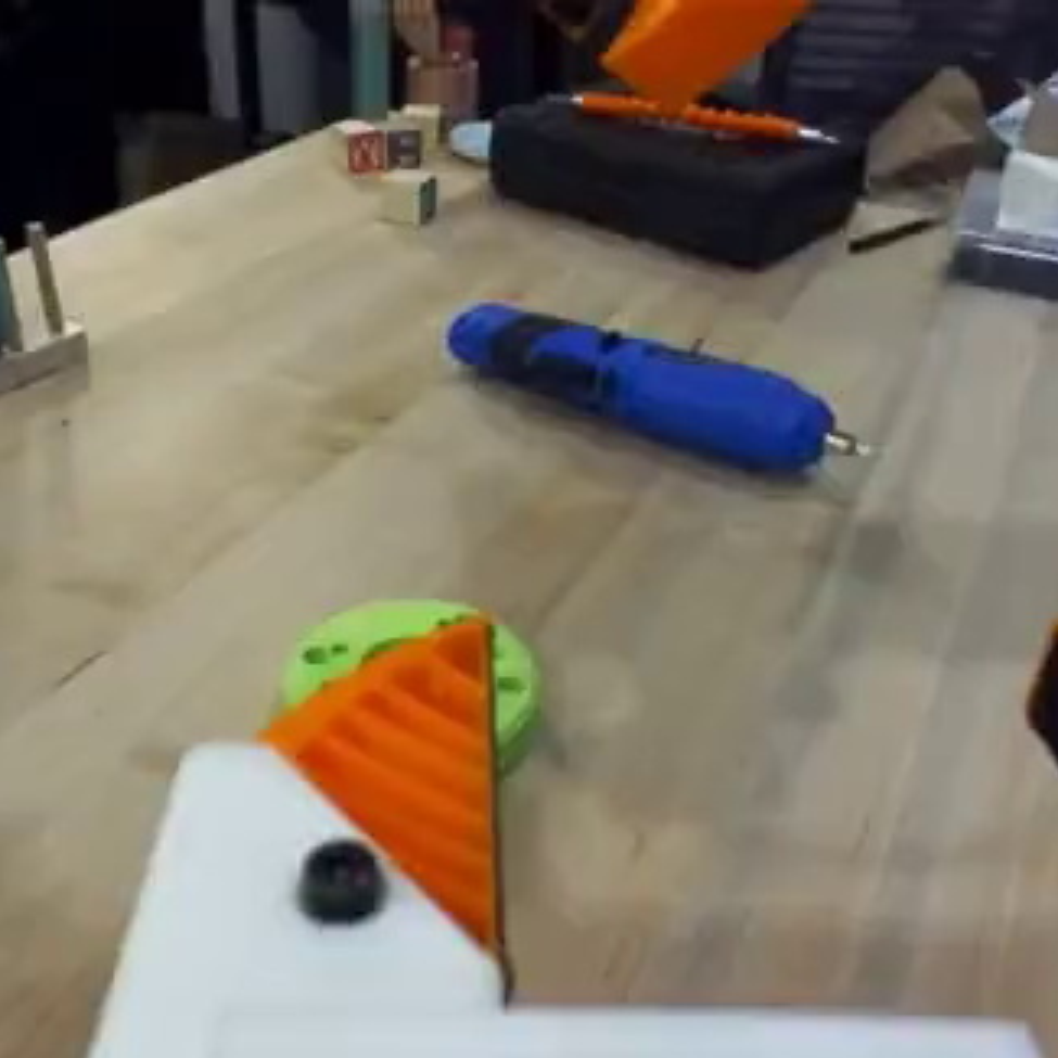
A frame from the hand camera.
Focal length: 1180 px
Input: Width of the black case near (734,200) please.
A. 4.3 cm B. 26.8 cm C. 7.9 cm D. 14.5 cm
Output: C
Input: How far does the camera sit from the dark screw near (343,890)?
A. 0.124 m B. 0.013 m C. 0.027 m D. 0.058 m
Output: A
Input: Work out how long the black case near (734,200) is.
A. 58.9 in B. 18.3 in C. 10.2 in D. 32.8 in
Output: C
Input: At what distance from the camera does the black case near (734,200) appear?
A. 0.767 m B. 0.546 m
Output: A
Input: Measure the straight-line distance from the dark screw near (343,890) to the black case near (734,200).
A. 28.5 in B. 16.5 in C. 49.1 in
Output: A
